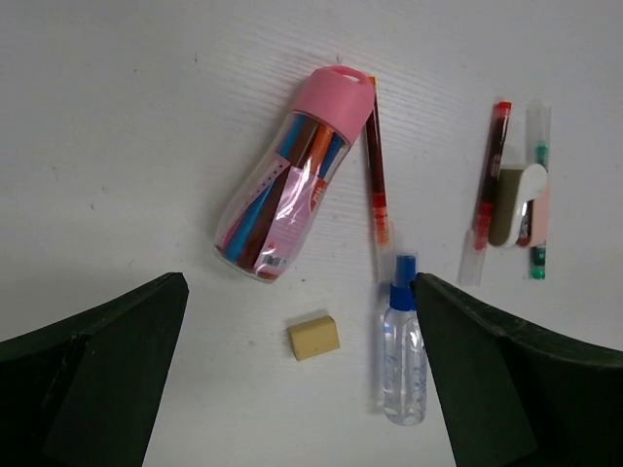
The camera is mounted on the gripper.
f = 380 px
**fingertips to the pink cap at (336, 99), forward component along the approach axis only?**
11.2 cm

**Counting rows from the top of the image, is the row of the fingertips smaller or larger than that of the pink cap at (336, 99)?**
larger

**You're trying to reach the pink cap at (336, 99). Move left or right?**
right

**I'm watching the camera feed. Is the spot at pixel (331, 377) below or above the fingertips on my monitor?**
below

